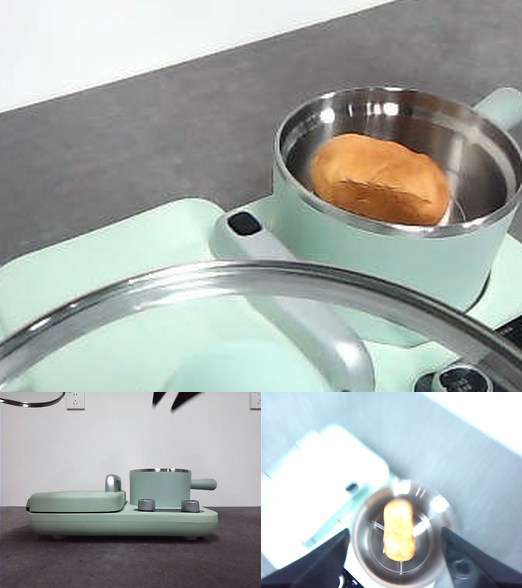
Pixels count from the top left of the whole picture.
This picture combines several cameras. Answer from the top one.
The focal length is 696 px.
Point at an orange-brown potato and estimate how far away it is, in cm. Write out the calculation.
Position in the image: (381, 180)
Edge pixels: (311, 163), (450, 196)
Size in pixels = sqrt((450 - 311)**2 + (196 - 163)**2) = 143 px
True size ~ 9.0 cm
Depth = focal length * true size / size in pixels = 696 * 9.0 / 143 = 43.8 cm
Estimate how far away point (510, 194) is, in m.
0.43
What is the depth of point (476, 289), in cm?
45.1
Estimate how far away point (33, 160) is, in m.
0.67
